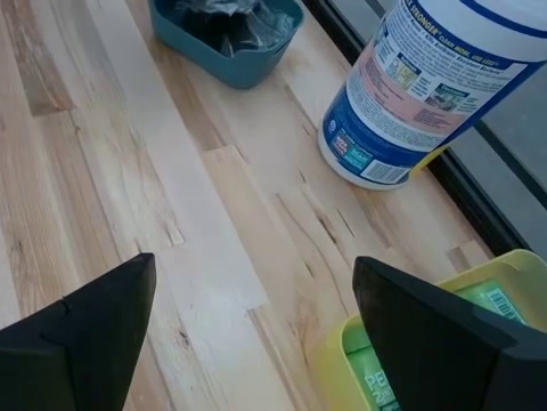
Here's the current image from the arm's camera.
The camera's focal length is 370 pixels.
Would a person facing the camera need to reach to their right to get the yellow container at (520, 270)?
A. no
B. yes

A. no

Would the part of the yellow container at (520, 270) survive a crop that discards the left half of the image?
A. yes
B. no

A. yes

